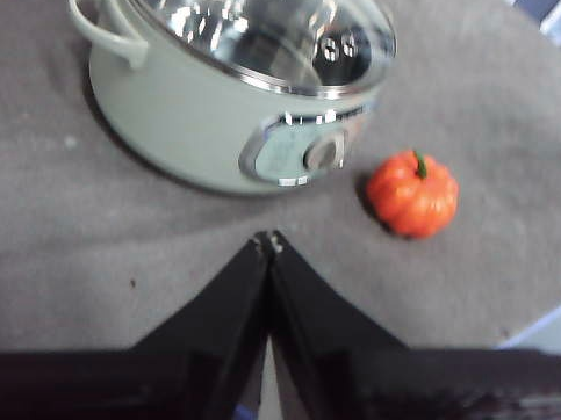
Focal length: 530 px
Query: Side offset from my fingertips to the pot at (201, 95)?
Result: 4.5 cm left.
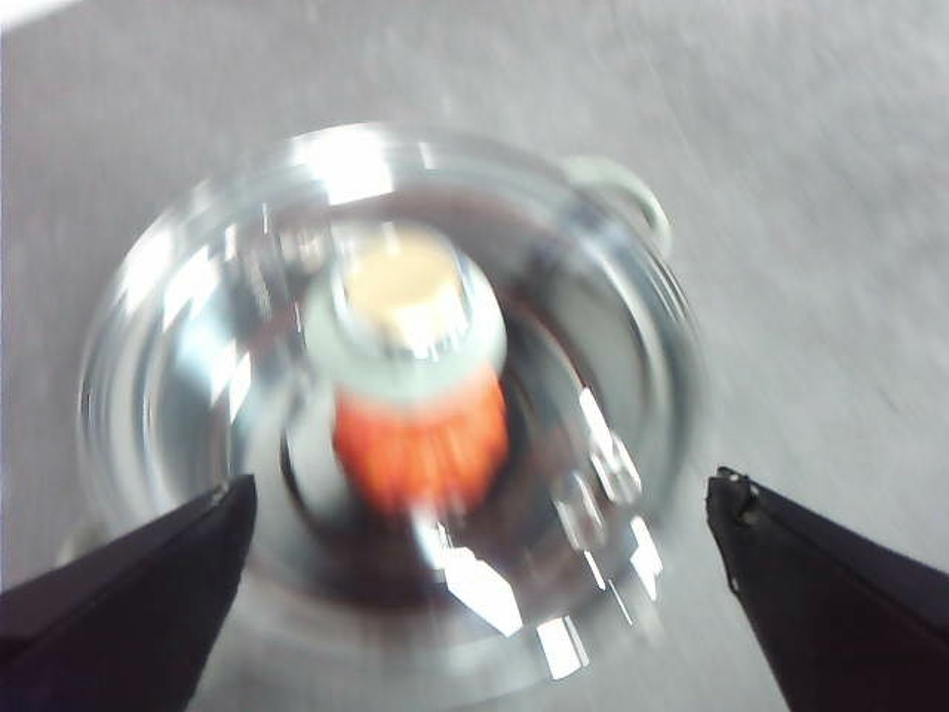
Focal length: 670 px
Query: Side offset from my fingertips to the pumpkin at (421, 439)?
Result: 2.5 cm left.
